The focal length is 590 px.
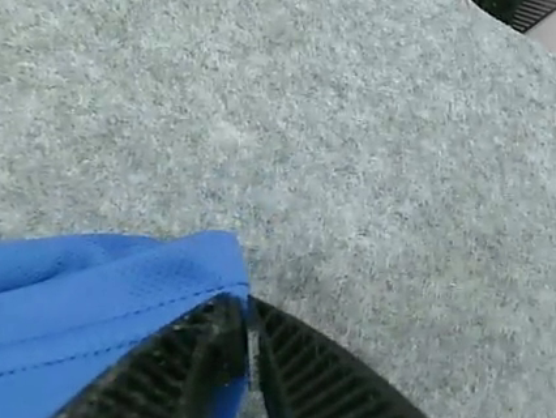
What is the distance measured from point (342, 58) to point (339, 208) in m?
0.06

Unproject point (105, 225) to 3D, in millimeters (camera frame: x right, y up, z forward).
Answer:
(-59, -6, 202)

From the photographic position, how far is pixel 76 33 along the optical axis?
0.710 feet

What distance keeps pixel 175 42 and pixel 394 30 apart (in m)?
0.09

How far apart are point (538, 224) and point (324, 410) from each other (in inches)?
7.04

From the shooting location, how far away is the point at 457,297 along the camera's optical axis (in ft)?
0.74

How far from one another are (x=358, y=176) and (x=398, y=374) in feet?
0.24

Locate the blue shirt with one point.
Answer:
(7, 337)

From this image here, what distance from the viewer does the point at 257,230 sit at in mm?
213

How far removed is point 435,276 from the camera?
0.743 ft

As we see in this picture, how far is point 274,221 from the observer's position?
0.22 m

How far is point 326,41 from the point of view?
240 millimetres

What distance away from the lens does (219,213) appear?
0.21 m

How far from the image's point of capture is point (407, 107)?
0.791ft

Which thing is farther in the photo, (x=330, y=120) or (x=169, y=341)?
(x=330, y=120)

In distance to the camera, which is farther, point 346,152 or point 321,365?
point 346,152

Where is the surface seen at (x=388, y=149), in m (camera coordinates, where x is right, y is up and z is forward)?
(0.044, 0.024, 0.234)

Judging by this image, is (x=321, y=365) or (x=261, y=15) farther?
(x=261, y=15)
